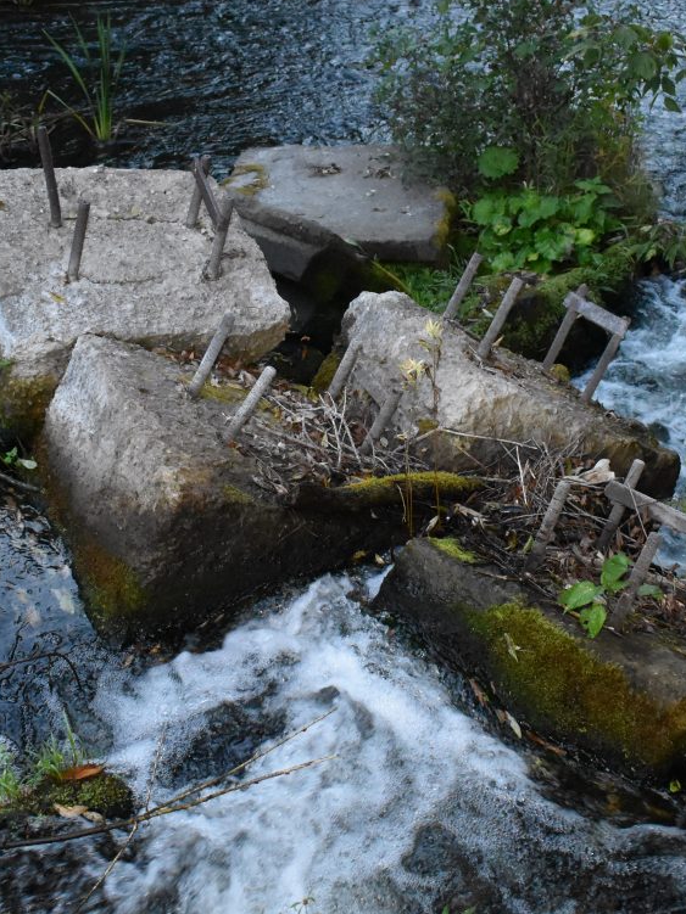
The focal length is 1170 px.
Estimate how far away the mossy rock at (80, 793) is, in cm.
385.4
